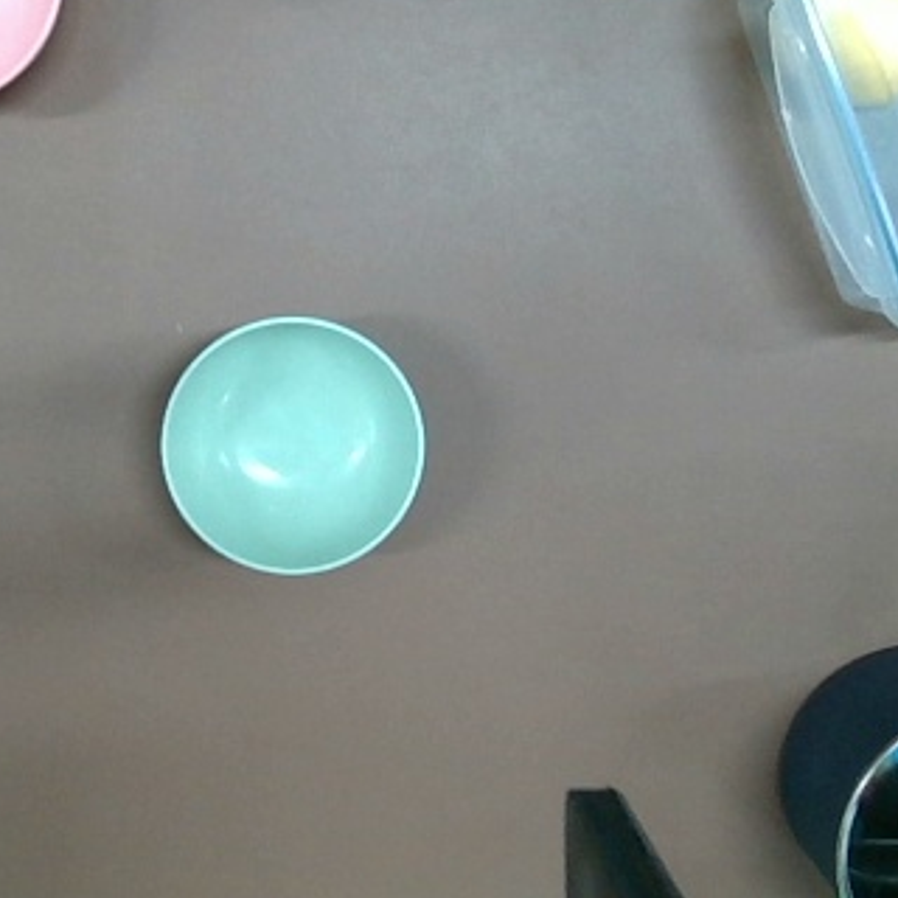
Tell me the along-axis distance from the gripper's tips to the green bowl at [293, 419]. 44.4 cm.
